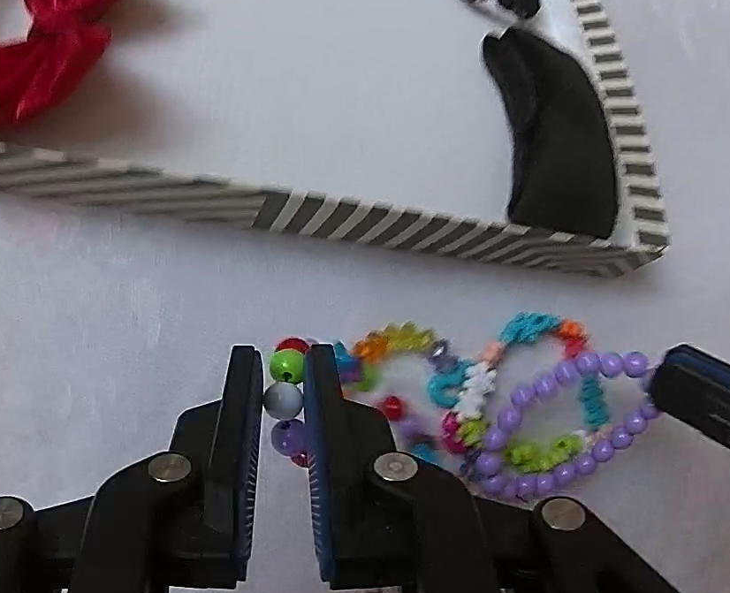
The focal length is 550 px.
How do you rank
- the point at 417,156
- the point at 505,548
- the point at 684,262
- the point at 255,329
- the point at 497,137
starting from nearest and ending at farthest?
the point at 505,548 < the point at 255,329 < the point at 417,156 < the point at 497,137 < the point at 684,262

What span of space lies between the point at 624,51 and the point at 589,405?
249 millimetres

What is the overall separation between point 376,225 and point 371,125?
6.3cm

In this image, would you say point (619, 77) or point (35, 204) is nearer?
point (35, 204)

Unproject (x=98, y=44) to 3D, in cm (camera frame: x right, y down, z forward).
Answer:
(-8.9, -8.4, 15.3)

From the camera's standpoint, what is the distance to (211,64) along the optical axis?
206mm

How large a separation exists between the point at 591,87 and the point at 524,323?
120 mm

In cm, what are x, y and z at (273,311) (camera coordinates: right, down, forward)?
(-3.2, 0.6, 19.1)

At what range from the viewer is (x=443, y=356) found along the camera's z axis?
0.20 metres

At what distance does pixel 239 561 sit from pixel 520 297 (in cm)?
18.6

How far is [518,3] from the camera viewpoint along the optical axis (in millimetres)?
264

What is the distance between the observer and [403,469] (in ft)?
0.27

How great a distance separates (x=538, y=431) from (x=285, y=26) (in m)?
0.21

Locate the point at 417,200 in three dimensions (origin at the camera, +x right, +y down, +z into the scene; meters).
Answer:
(0.022, -0.040, 0.224)

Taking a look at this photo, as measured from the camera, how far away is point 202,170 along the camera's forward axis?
19.4 centimetres

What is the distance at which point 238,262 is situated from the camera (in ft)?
0.62

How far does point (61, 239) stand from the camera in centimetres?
16.8

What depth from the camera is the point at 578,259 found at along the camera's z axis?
0.735 feet

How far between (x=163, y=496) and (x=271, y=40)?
20.6 cm

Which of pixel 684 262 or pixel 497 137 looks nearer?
pixel 497 137

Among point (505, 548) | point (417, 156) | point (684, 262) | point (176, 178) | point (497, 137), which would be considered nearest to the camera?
point (505, 548)

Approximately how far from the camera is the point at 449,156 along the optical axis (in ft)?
0.78

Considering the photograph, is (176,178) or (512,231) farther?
(512,231)
